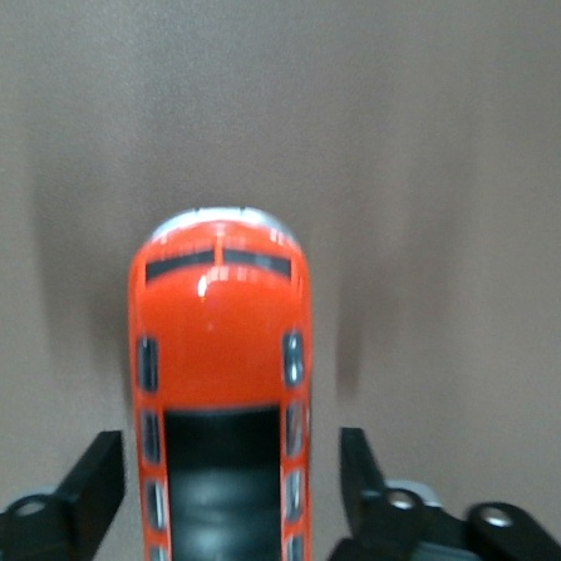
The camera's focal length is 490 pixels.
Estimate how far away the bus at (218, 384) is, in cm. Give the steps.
True span ≈ 4.9 cm
Edge pixels: (132, 384), (310, 384)
Span in the image = 310 - 132 = 178 px
Depth = focal length * true span / span in the image = 490 * 4.9 / 178 = 13.5 cm
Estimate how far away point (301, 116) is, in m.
0.152
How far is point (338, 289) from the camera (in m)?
0.161
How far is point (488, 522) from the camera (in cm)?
10.0
